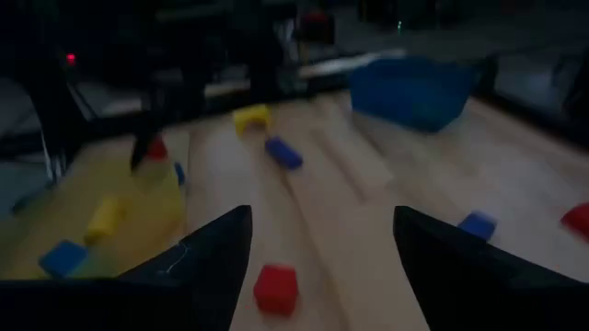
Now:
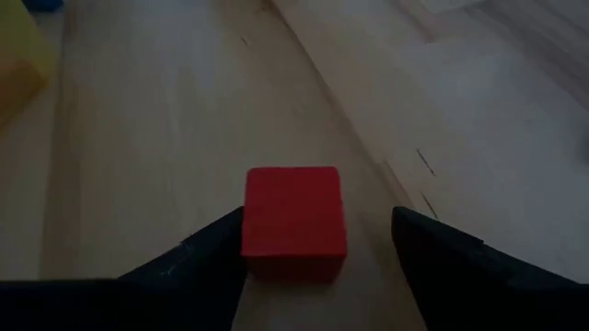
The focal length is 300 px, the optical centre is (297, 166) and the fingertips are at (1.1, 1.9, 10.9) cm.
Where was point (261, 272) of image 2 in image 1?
[262, 305]
